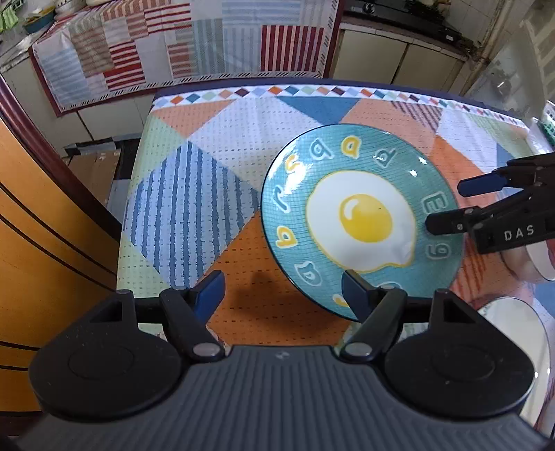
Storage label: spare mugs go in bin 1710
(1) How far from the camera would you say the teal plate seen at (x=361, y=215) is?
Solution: 238 mm from the camera.
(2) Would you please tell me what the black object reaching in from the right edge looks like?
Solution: It looks like a black mechanical gripper.
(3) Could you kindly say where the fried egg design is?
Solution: The fried egg design is in the middle of the teal plate.
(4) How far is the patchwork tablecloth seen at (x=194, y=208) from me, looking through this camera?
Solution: Somewhere near 240 mm.
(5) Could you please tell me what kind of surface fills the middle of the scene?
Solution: A patchwork-patterned cloth
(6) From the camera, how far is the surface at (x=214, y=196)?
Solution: It's 247 mm away.
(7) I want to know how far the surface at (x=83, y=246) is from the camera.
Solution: Looks like 323 mm.
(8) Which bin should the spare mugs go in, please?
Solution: Bin 1710
